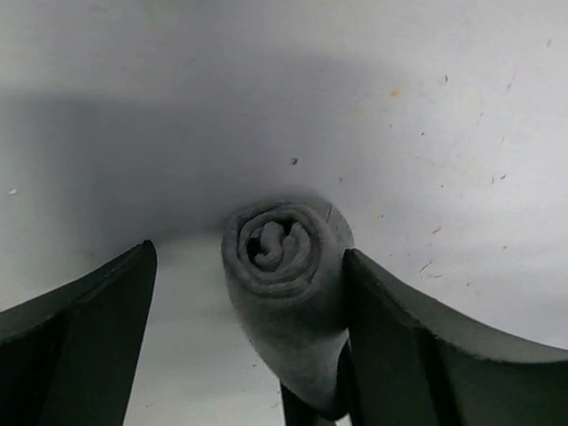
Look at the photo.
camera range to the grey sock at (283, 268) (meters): 0.144
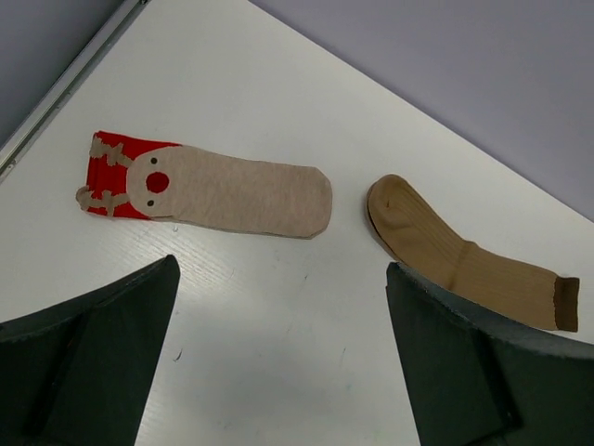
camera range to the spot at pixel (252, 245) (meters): 0.378
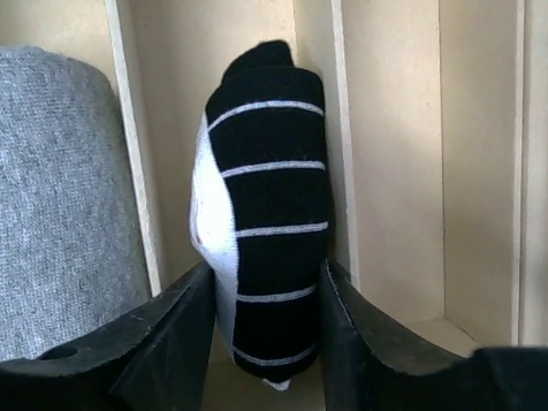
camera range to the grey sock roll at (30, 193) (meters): 0.110
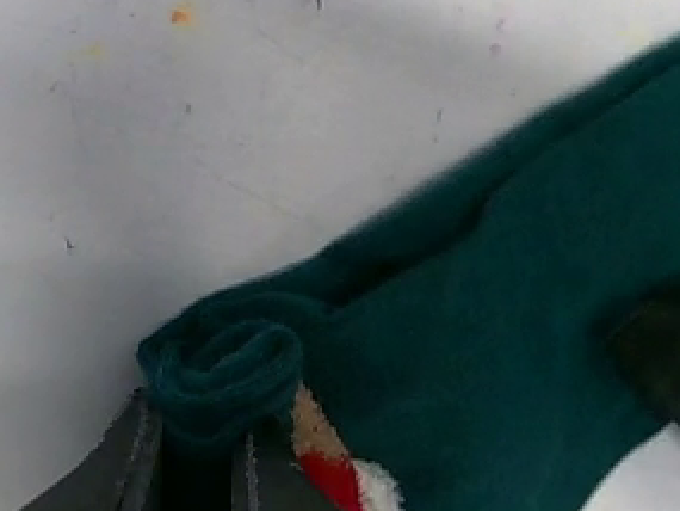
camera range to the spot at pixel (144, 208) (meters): 0.142
